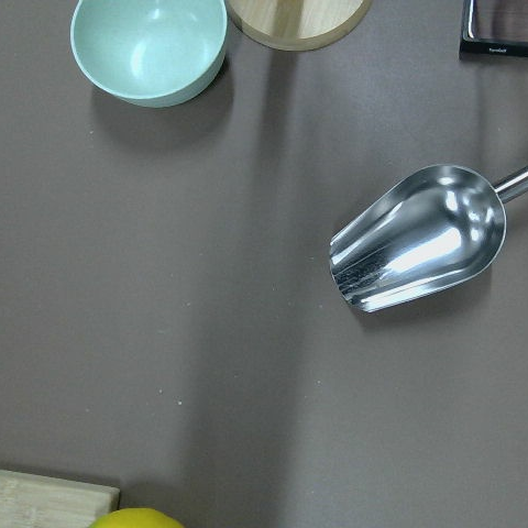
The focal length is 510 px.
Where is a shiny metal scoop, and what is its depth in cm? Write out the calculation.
Location: (419, 237)
Endpoints: (448, 165), (494, 258)
Size in the image = √((494 − 448)² + (258 − 165)²) = 104 px
Real size ≈ 8.3 cm
Distance from the camera = focal length × real size ÷ size in the image = 510 × 8.3 ÷ 104 = 40.7 cm
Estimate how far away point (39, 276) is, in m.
0.452
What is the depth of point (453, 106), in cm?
46.3
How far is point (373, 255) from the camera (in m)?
0.421
